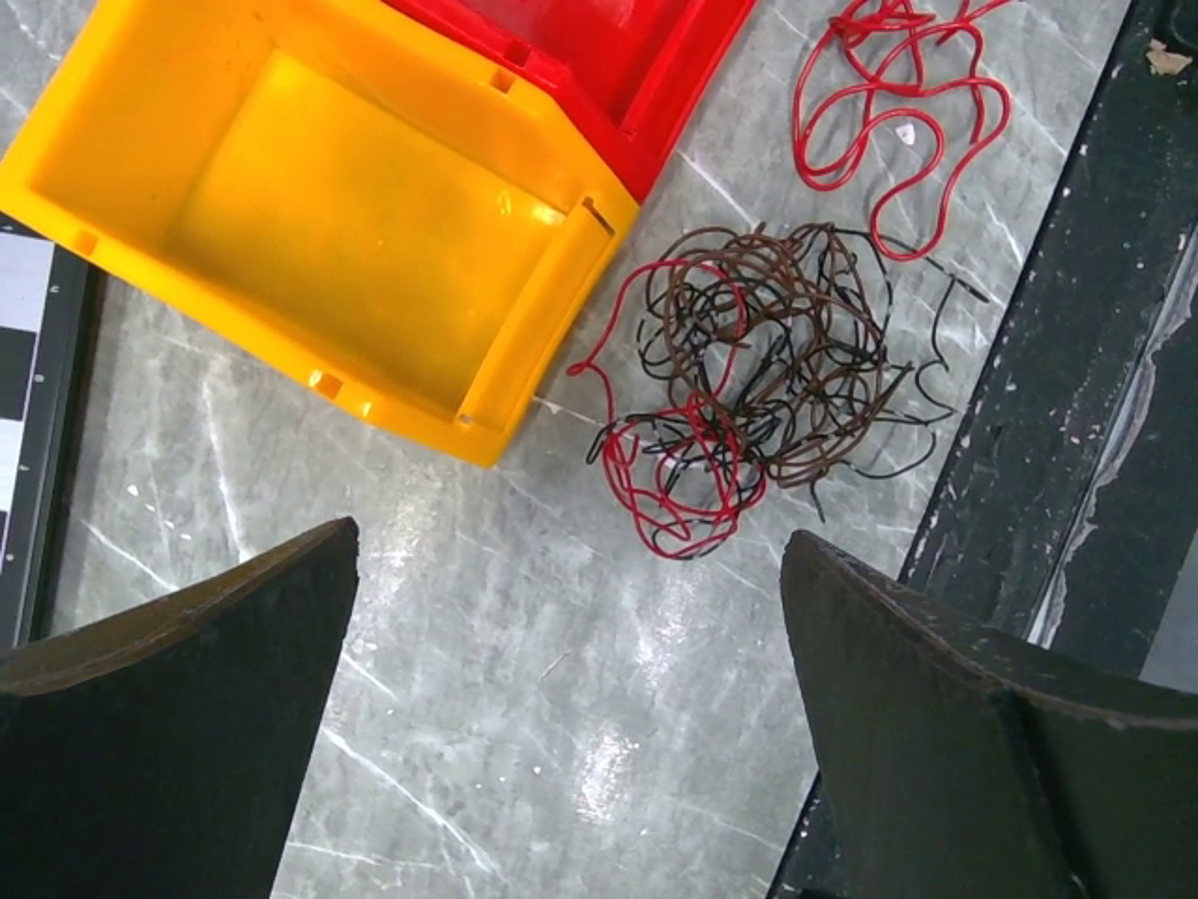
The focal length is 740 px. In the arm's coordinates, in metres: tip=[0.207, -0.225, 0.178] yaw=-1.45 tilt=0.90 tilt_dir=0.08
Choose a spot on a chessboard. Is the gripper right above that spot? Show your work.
Chessboard: pixel (47, 285)
Where the gripper would land: (565, 502)
Offset right in the image ≈ -0.204 m
Offset up in the image ≈ 0.083 m
Image right, in the arm's axes = (cos(yaw), sin(yaw)) = (cos(-1.45), sin(-1.45)) = (0.121, -0.993)
Image up, in the arm's axes = (-sin(yaw), cos(yaw)) = (0.993, 0.121)
Move = offset right × image right + offset up × image up = -0.204 × (0.121, -0.993) + 0.083 × (0.993, 0.121) = (0.058, 0.213) m
New position = tip + move = (0.207, -0.225) + (0.058, 0.213) = (0.265, -0.012) m
Length of the move = √(0.058² + 0.213²) = 0.221 m
Lined up (within 0.02 m)? 0.221 ≥ 0.02, so no
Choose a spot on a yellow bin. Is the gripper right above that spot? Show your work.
Yellow bin: pixel (356, 197)
Where the gripper would land: (565, 502)
Offset right in the image ≈ -0.090 m
Offset up in the image ≈ 0.128 m
Image right, in the arm's axes = (cos(yaw), sin(yaw)) = (cos(-1.45), sin(-1.45)) = (0.121, -0.993)
Image up, in the arm's axes = (-sin(yaw), cos(yaw)) = (0.993, 0.121)
Move = offset right × image right + offset up × image up = -0.090 × (0.121, -0.993) + 0.128 × (0.993, 0.121) = (0.116, 0.105) m
New position = tip + move = (0.207, -0.225) + (0.116, 0.105) = (0.323, -0.120) m
Length of the move = √(0.116² + 0.105²) = 0.156 m
Lined up (within 0.02 m)? 0.156 ≥ 0.02, so no
